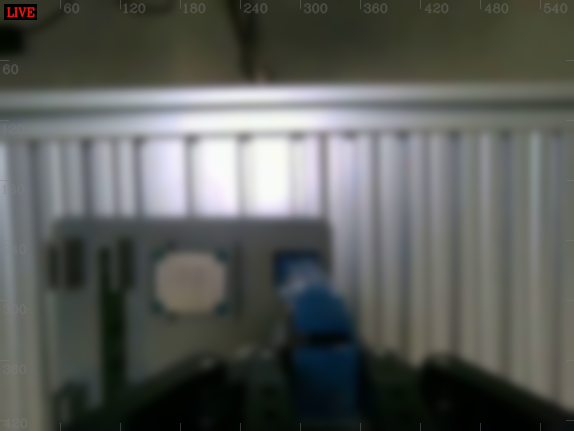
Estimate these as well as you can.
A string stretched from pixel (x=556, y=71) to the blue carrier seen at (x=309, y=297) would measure 1368 mm.
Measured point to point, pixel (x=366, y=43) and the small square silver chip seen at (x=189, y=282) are 1060 mm apart.
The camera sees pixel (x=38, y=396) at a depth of 268 mm.
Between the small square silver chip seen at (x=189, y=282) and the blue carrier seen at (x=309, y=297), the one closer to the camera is the blue carrier.
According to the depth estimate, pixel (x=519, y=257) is 273 mm from the camera.
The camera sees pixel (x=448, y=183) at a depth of 270 mm.
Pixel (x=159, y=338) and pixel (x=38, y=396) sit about 107 mm from each other.
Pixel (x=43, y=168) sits 263 mm from the camera.
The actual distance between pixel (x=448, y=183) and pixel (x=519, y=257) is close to 81 mm.
